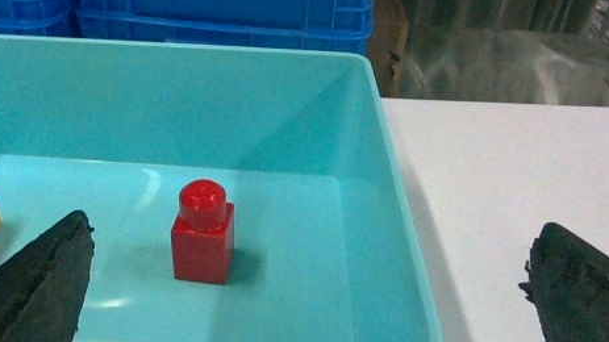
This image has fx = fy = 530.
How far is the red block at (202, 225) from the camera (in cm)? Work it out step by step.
Physical size ~ 6.1 cm
Opposite edges: (202, 179), (202, 282)
Size in pixels = 282 - 179 = 103 px
Depth = focal length * physical size / size in pixels = 530 * 6.1 / 103 = 31.4 cm
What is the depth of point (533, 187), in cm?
40.3
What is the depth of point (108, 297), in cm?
29.4
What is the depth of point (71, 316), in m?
0.090
